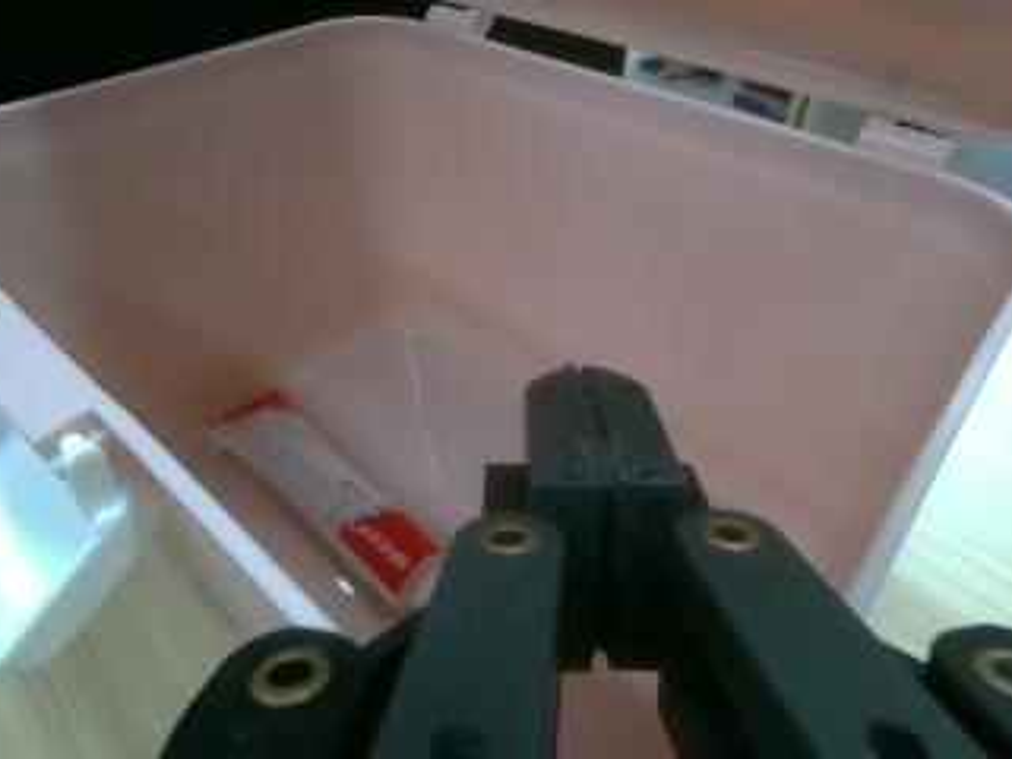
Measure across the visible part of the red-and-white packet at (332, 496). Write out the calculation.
Physical span ≈ 2.2 cm
Endpoints: (310, 521), (355, 473)
Span in pixels = √((355 − 310)² + (521 − 473)²) = 66 px
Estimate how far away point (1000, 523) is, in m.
0.23
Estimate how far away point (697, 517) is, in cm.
7.4
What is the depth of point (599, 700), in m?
0.19
